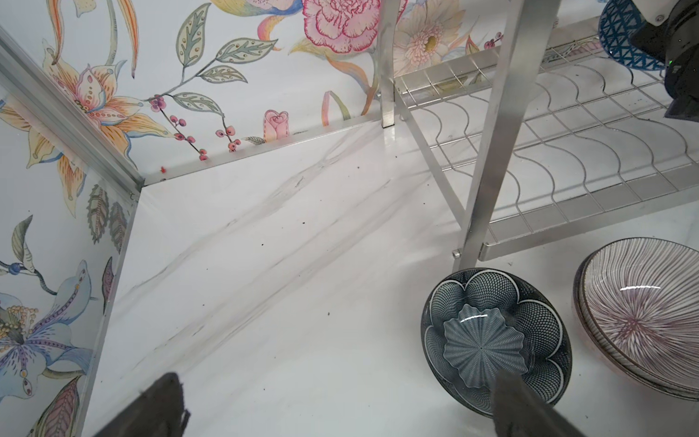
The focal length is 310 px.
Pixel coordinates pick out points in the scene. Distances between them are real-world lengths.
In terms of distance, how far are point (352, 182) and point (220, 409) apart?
30.2 cm

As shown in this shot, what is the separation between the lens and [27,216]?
0.377 m

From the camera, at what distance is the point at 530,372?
10.94 inches

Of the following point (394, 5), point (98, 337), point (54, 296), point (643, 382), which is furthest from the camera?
point (98, 337)

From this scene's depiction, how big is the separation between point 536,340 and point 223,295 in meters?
0.339

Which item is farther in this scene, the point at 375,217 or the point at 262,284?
the point at 375,217

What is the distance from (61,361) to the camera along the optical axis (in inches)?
15.00

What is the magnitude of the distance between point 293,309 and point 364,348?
3.65 inches

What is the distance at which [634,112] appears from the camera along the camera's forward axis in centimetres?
39.8

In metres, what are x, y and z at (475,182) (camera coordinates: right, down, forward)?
(0.094, -0.025, 0.239)

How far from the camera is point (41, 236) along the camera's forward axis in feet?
1.275

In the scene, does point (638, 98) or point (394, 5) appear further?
point (638, 98)

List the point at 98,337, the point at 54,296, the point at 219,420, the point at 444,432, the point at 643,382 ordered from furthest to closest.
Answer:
the point at 98,337 → the point at 54,296 → the point at 219,420 → the point at 444,432 → the point at 643,382

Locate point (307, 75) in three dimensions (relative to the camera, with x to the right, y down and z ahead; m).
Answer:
(-0.068, -0.214, 0.495)

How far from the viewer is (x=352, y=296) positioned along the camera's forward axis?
0.366m

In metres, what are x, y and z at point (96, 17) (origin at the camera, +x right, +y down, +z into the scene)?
(-0.319, -0.236, 0.377)

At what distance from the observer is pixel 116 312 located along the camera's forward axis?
398mm

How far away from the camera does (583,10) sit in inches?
20.73

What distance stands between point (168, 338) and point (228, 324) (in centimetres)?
7.6

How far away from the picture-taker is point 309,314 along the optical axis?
0.362m

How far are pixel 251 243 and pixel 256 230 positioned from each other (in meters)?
0.020

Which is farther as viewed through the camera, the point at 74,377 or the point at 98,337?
the point at 98,337

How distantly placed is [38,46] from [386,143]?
18.86 inches
